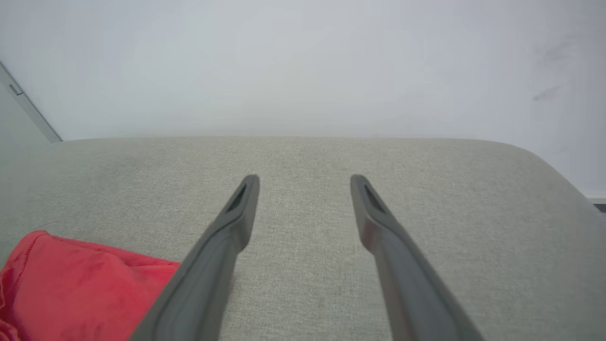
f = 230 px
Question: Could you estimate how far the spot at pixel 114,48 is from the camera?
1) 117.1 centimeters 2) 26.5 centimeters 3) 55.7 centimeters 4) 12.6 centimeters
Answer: 3

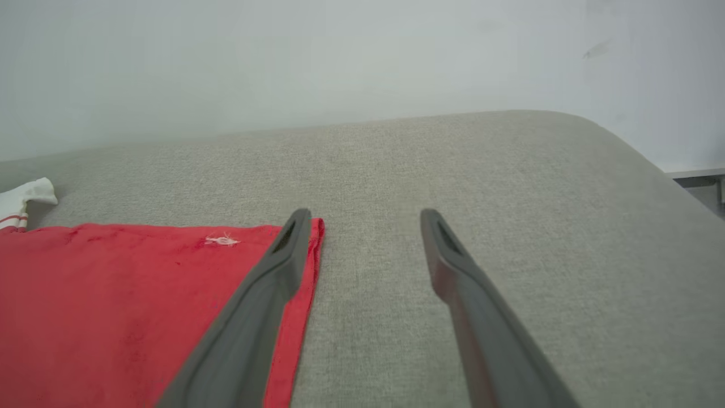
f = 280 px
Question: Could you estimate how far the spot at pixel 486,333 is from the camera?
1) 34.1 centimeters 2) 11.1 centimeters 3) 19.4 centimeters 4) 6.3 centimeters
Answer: 4

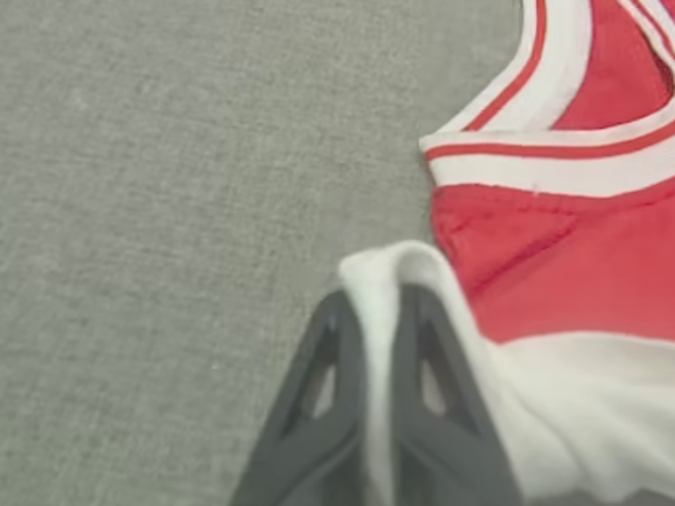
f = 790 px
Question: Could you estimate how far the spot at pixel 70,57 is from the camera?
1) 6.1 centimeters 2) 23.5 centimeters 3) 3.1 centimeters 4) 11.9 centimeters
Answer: 2

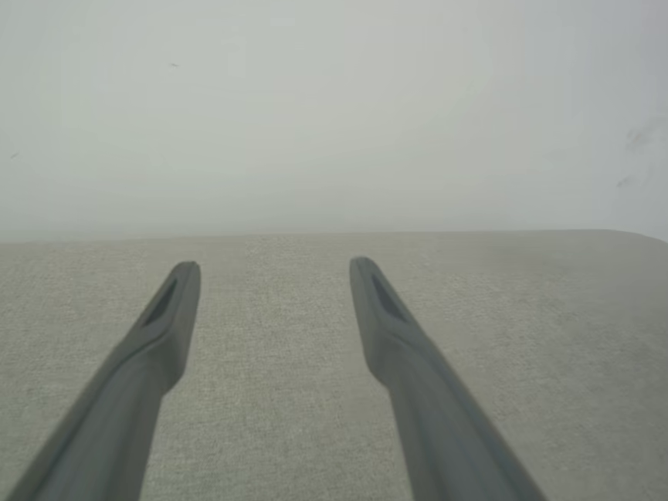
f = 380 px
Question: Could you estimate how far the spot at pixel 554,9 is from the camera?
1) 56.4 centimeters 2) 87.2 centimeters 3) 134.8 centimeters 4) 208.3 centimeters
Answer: 1

